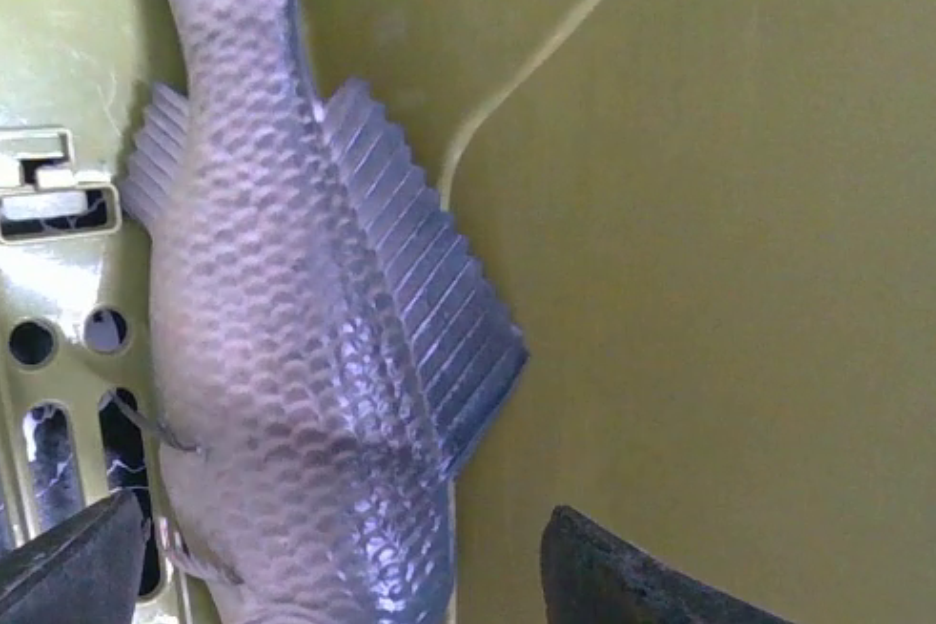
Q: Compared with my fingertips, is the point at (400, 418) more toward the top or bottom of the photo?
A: top
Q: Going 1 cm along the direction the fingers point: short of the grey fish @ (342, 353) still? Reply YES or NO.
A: YES
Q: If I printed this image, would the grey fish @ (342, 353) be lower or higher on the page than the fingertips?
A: higher
